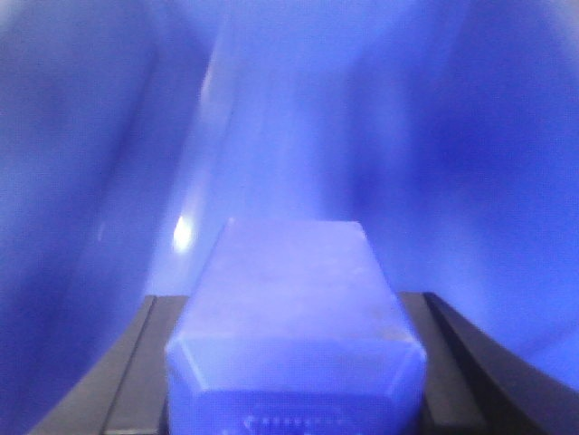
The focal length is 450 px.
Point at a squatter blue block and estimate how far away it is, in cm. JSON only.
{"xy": [292, 342], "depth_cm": 7.1}
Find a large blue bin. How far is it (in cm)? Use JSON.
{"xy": [417, 120], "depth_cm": 43.8}
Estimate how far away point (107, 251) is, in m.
0.347
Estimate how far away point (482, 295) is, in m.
0.329
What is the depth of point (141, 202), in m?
0.374
